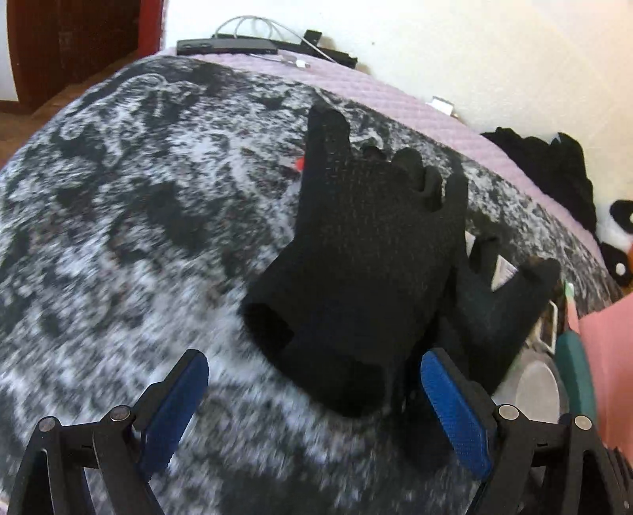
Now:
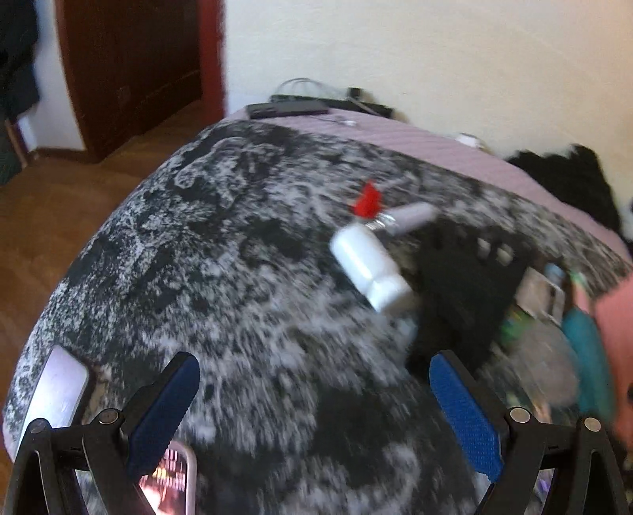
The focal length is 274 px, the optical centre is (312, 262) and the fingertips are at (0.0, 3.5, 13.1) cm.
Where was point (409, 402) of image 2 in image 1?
[361, 484]
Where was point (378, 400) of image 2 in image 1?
[313, 487]
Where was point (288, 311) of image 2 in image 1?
[169, 344]
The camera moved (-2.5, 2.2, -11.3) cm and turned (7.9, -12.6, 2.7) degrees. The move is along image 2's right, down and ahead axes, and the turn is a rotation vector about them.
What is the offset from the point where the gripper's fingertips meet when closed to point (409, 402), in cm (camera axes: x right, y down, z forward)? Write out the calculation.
Same point in image 1: (361, 484)
Lens distortion: too large to triangulate
Depth by eye ≈ 20.8 cm
Right of the camera ≈ 8.6 cm
Down from the camera ≈ 12.3 cm
Offset = (right, down, depth) - fingertips = (8.6, 12.3, 20.8) - (0.0, 3.5, 13.1) = (8.6, 8.8, 7.7) cm
Between the fingers? no
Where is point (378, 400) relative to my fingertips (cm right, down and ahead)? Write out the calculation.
Same point in image 1: (313, 487)
Lens distortion: too large to triangulate
Depth by eye ≈ 20.8 cm
Right of the camera ≈ 5.6 cm
Down from the camera ≈ 11.7 cm
Offset = (right, down, depth) - fingertips = (5.6, 11.7, 20.8) - (0.0, 3.5, 13.1) = (5.6, 8.2, 7.7) cm
Between the fingers? no
